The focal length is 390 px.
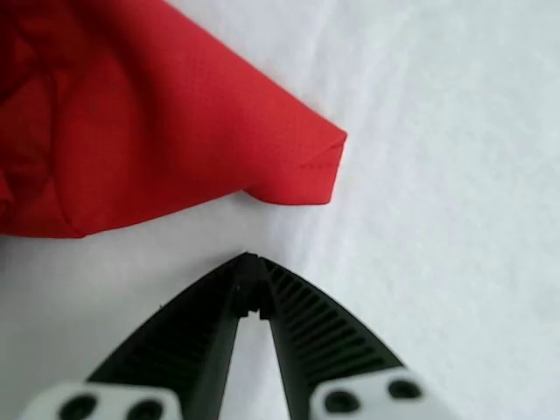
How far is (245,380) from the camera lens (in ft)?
0.478

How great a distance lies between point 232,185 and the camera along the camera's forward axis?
0.123 meters

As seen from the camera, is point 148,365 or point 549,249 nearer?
point 148,365

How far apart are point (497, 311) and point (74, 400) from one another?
121mm

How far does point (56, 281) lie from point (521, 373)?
163 millimetres

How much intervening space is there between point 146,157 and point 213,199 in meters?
0.026

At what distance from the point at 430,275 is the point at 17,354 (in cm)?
15.2

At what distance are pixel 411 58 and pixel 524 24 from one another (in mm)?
32

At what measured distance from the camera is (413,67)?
118 mm

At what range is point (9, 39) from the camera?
4.47 inches

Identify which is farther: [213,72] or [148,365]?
[213,72]

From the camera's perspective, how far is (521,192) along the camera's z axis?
0.396 ft

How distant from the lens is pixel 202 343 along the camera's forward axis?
3.60 inches

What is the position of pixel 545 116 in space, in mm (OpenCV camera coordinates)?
(78, -27, 116)

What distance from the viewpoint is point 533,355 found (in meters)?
0.130

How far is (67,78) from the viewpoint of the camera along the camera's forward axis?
0.118 metres

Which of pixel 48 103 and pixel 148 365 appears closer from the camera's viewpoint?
pixel 148 365

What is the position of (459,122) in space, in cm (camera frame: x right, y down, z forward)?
(5.4, -2.6, 11.9)

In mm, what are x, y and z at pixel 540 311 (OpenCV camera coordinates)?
(83, 33, 127)

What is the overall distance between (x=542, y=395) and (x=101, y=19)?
179mm

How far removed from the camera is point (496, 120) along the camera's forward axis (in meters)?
0.117
